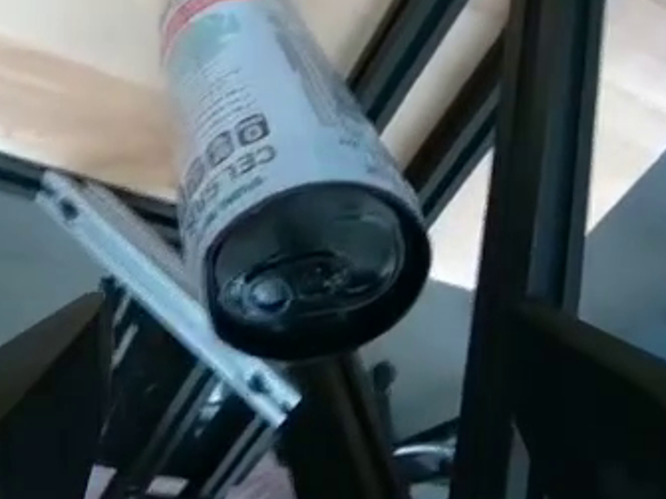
gripper-frame offset to the silver can at (277, 175)? Roughly is fine. Answer: 6 millimetres to the left / 18 millimetres up / 27 millimetres forward
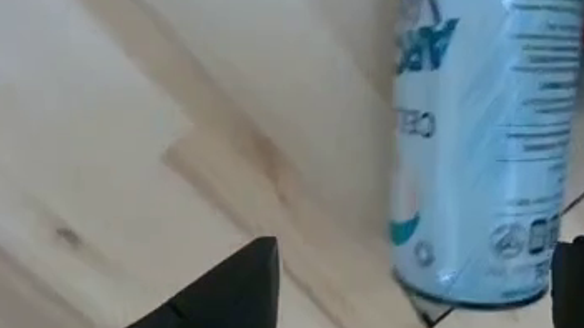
gripper-frame offset to the blue-and-white canned beverage at (486, 120)? Roughly is fine. Answer: 22 millimetres to the right / 17 millimetres up / 50 millimetres forward
